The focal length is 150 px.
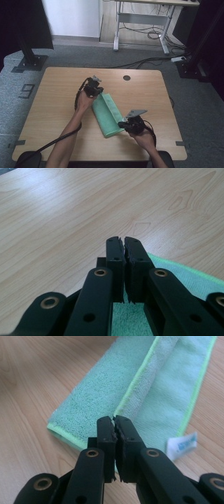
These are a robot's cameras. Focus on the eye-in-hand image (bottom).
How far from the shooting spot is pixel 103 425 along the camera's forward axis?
9.2 cm

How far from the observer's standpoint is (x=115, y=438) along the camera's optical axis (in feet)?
0.272

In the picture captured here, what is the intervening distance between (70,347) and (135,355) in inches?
4.43

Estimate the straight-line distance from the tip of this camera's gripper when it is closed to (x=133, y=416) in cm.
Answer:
5.8

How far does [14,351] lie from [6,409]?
5.24 inches

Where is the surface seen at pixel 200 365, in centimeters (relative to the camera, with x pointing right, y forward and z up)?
(11.6, 20.9, 7.1)

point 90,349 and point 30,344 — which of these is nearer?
point 90,349

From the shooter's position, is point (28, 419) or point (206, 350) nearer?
point (28, 419)

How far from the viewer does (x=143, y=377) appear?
0.568 ft

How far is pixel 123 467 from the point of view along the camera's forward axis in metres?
0.077

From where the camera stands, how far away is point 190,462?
0.151 meters

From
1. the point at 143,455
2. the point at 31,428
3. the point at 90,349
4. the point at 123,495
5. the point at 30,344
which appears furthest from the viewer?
the point at 30,344

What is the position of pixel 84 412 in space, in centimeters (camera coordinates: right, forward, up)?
(-3.4, 18.1, 0.9)

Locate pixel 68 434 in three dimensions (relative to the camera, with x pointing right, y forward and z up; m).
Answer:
(-0.048, 0.166, -0.016)

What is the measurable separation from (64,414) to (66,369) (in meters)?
0.087

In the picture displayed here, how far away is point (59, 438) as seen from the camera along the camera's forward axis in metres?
0.171

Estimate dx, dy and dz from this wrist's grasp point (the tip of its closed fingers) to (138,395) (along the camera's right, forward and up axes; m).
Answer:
(0.029, 0.054, 0.032)

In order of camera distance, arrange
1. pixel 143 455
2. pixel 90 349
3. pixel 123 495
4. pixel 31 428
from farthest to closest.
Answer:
pixel 90 349 → pixel 31 428 → pixel 123 495 → pixel 143 455

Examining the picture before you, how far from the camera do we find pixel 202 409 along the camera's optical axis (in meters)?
0.178

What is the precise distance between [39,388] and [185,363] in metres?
0.204

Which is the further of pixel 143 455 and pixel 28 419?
pixel 28 419

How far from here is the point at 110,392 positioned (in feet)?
0.638

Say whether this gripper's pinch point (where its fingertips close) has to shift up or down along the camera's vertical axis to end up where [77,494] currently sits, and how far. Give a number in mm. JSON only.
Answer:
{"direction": "down", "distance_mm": 18}

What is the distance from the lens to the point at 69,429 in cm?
16.9

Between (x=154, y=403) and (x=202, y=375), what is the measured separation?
0.254 feet

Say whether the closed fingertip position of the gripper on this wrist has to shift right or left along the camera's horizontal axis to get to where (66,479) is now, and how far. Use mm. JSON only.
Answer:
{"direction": "left", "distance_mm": 18}

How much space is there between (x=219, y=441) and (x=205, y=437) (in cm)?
1.2
